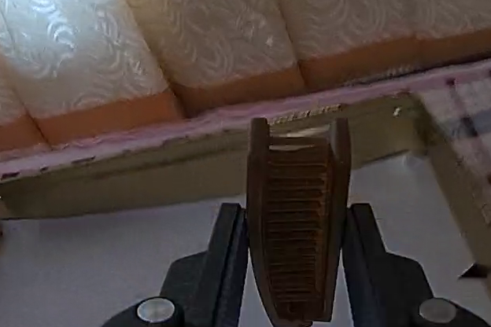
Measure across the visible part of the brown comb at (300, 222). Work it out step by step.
Real size ≈ 2.2 cm
Opposite edges: (247, 220), (344, 225)
Apparent size = √((344 − 247)² + (225 − 220)²) = 97 px
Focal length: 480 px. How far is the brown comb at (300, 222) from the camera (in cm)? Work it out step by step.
Depth = focal length × real size ÷ apparent size = 480 × 2.2 ÷ 97 = 10.9 cm
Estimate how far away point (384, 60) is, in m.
0.378
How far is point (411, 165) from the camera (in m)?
0.258
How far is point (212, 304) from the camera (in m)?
0.081
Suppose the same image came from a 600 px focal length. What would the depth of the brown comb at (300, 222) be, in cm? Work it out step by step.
Depth = focal length × real size ÷ apparent size = 600 × 2.2 ÷ 97 = 13.6 cm
